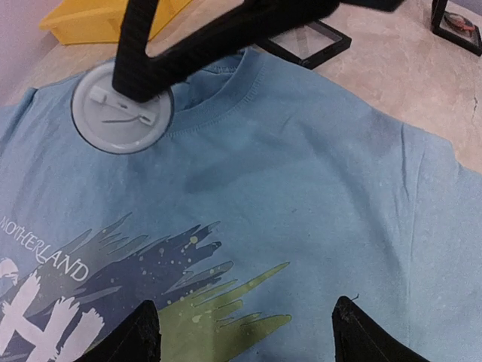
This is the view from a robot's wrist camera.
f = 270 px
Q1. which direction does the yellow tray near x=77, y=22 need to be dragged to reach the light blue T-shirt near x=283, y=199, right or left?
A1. right

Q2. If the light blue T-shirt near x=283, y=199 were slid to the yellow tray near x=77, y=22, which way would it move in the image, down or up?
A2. up

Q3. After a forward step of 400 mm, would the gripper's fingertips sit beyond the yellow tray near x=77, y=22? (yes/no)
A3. yes

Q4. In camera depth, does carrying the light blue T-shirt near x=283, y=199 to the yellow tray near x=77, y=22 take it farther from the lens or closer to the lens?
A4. farther

